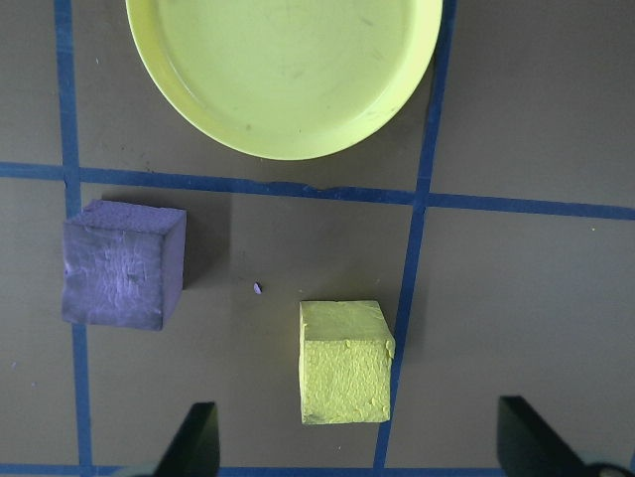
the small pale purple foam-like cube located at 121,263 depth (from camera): 26.3 centimeters.
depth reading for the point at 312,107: 30.1 centimeters.
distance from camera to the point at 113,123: 29.7 centimeters.
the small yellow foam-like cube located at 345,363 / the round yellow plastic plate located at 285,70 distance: 19.1 centimeters.
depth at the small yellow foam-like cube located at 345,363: 29.1 centimeters.
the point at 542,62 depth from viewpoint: 31.1 centimeters.
